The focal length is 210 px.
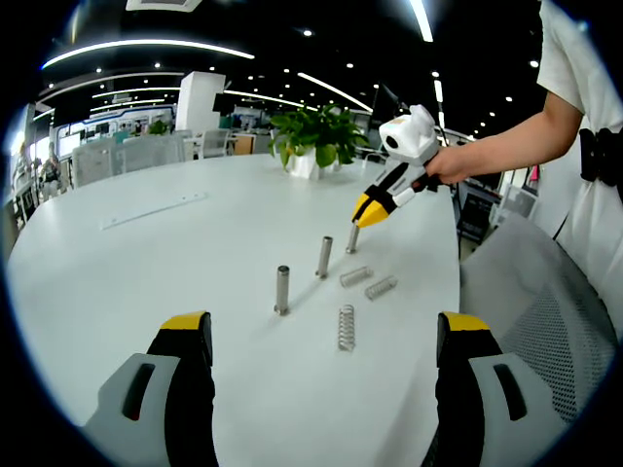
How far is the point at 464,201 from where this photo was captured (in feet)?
7.531

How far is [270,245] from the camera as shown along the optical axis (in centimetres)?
32.1

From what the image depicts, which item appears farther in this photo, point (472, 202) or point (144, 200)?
point (472, 202)

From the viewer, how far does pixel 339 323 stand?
0.204 meters

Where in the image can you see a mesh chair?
(545,302)

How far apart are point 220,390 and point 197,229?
285 mm

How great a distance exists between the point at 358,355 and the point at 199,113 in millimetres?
6169

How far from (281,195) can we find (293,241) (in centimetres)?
24.6

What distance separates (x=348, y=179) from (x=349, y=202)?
330 mm

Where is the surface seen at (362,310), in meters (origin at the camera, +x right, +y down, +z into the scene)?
(0.050, 0.097, 0.225)

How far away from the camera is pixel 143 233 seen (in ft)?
0.891

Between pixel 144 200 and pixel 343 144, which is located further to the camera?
pixel 343 144

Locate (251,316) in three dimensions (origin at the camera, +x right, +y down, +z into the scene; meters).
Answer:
(-0.071, 0.092, 0.193)

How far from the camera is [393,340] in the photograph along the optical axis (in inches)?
7.41

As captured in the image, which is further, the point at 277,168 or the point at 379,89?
the point at 379,89

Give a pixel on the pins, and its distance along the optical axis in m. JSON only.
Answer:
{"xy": [282, 290], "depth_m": 0.188}

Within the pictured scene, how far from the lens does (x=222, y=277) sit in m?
0.235

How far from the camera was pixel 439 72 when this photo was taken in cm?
272.6

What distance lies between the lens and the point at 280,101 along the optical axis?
5.549 meters
